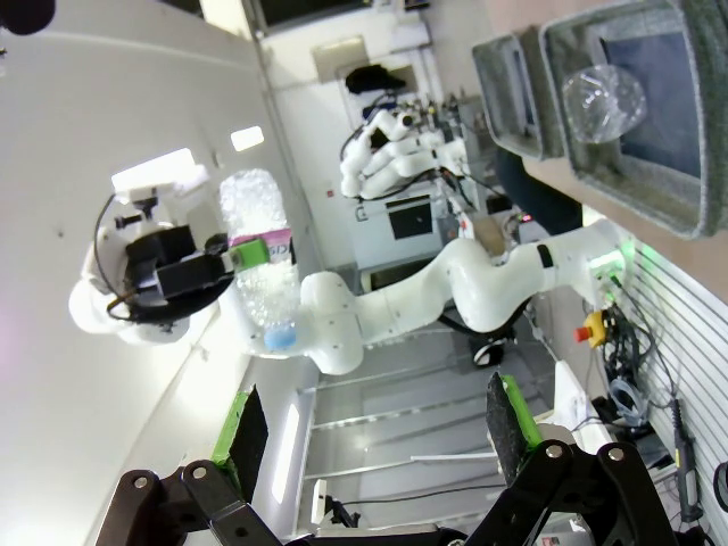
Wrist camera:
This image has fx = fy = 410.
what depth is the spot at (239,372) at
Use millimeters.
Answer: I'd estimate 2897 mm.
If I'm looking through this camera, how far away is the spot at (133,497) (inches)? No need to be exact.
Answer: Maybe 3 in.
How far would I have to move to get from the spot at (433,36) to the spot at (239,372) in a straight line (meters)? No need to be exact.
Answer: About 4.58 m.
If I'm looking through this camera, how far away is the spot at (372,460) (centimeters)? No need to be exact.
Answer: 357 cm or so.
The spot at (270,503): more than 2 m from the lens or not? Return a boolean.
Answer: true
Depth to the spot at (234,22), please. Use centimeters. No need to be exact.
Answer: It's about 494 cm away.
